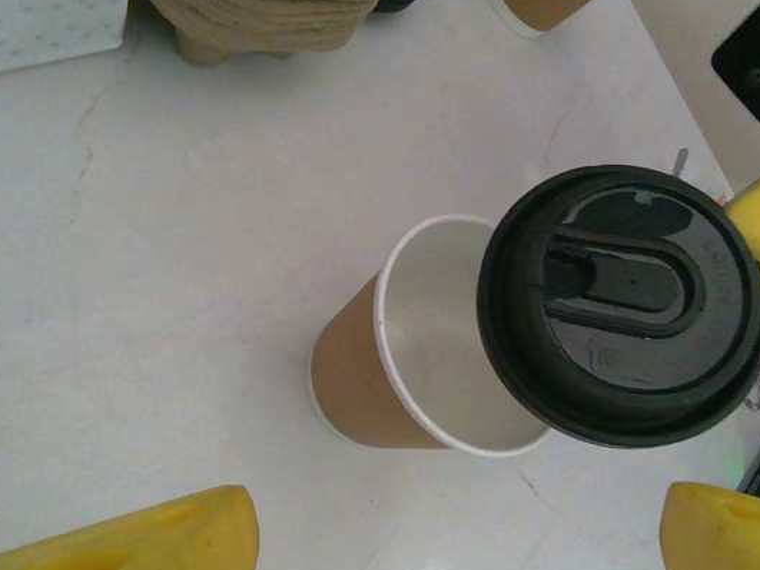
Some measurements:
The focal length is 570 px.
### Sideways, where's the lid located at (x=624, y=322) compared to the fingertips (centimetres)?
right by 4.5 centimetres

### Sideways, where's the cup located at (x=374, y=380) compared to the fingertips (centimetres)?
left by 2.7 centimetres

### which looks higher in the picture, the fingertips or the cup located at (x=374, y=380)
the cup located at (x=374, y=380)

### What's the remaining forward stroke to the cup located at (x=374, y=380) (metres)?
0.088 metres

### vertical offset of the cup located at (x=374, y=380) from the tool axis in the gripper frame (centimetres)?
down by 3.1 centimetres

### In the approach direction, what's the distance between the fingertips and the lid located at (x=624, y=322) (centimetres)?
6.5 centimetres

